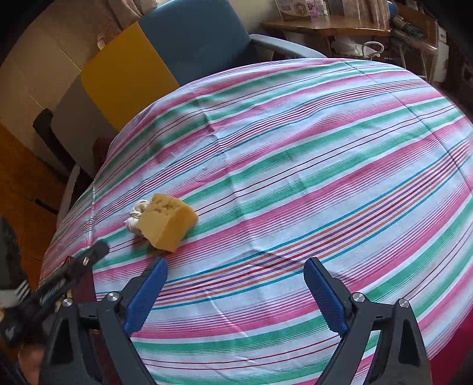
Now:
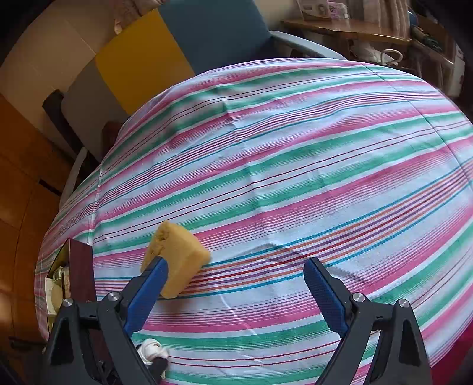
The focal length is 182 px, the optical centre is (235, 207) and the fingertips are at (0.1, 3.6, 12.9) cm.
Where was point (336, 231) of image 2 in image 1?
[318, 232]
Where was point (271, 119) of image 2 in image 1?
[250, 127]
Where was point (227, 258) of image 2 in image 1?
[215, 266]
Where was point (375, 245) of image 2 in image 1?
[359, 243]
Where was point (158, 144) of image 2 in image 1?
[146, 160]
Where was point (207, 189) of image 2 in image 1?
[193, 201]
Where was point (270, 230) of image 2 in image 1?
[253, 237]
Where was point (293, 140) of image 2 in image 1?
[273, 146]
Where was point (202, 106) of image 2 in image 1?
[184, 119]
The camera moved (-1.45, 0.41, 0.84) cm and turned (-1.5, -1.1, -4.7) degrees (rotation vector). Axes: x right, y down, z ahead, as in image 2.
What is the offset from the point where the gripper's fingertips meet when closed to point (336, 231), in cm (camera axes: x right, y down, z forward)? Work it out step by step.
Same point in image 1: (318, 232)
Lens distortion: too large to triangulate
Depth: about 15.0 cm
Right of the camera: about 9.4 cm
Down from the camera: about 2.2 cm
Offset = (right, down, depth) - fingertips = (9.4, 2.2, 15.0) - (0.1, 3.6, 12.9) = (9.3, -1.4, 2.1) cm
Between the fingers? no
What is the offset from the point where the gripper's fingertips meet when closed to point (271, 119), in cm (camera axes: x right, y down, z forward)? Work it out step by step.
Same point in image 1: (250, 127)
Lens distortion: too large to triangulate
Depth: about 23.7 cm
Right of the camera: about 5.2 cm
Down from the camera: about -12.5 cm
Offset = (right, down, depth) - fingertips = (5.2, -12.5, 23.7) - (0.1, 3.6, 12.9) = (5.1, -16.1, 10.8) cm
Between the fingers? no
